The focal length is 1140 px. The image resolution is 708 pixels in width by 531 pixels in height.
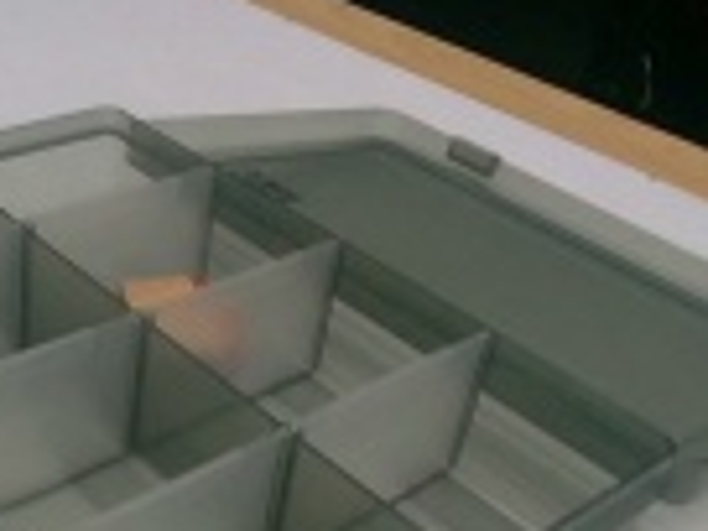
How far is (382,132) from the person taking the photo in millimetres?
443

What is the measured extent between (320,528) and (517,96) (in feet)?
1.277

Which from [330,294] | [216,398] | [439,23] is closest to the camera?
[216,398]

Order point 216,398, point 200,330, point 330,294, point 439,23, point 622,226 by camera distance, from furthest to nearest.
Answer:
1. point 439,23
2. point 622,226
3. point 330,294
4. point 200,330
5. point 216,398

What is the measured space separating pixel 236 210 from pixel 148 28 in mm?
249

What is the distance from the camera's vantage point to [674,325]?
1.193ft

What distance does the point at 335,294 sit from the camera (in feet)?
0.976

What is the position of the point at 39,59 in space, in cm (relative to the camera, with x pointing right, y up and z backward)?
(-13.8, 9.0, -48.7)

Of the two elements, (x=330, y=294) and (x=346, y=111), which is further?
(x=346, y=111)

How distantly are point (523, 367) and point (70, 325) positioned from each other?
10.7 cm

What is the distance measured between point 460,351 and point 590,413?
0.030m

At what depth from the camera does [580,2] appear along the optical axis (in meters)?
1.568

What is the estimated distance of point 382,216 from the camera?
381 mm

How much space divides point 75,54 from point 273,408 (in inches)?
10.28

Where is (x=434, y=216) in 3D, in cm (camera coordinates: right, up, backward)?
(2.5, 1.6, -39.4)

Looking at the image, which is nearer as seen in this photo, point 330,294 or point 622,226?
point 330,294

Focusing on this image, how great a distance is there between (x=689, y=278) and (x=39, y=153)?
0.209m

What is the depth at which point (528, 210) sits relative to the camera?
41.2 centimetres

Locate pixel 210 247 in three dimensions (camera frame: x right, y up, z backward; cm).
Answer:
(-4.2, 0.5, -32.7)

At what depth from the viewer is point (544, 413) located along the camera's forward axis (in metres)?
0.263

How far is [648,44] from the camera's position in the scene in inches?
71.63

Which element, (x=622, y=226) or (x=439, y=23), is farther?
(x=439, y=23)

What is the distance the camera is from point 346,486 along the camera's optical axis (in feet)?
0.705
